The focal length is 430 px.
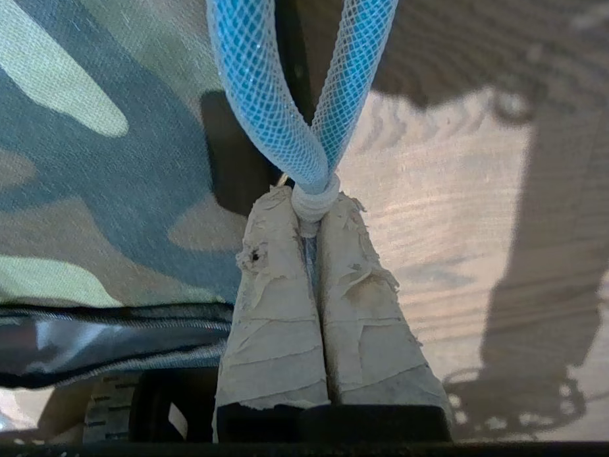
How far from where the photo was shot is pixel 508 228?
420 millimetres

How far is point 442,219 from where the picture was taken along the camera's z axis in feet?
1.336

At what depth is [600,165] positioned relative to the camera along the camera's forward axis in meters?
0.378

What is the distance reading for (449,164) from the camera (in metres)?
0.370

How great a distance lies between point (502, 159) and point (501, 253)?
11.4cm

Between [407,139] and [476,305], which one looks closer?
[407,139]

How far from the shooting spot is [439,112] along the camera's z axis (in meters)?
0.338

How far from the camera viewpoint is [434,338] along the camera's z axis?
1.753 feet

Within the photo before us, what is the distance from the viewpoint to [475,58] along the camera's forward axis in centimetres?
31.2

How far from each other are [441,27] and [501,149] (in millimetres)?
118

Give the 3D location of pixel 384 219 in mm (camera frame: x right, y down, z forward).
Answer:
(74, -8, 404)

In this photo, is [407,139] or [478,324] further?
[478,324]

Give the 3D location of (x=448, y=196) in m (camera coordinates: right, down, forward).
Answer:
(0.128, -0.029, 0.391)

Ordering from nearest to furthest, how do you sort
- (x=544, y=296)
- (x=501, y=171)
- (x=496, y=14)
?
(x=496, y=14), (x=501, y=171), (x=544, y=296)

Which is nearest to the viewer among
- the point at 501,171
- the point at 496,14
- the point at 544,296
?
the point at 496,14

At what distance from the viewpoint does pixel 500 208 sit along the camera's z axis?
403 millimetres

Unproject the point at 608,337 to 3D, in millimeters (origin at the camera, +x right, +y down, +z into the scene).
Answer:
(370, 133, 546)

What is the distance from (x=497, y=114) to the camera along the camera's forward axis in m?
0.342

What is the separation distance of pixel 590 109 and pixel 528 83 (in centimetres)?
5.9

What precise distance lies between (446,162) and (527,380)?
16.02 inches

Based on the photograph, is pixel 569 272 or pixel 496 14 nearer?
pixel 496 14

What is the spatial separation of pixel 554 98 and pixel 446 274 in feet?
0.643

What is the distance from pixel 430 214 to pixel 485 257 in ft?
0.291
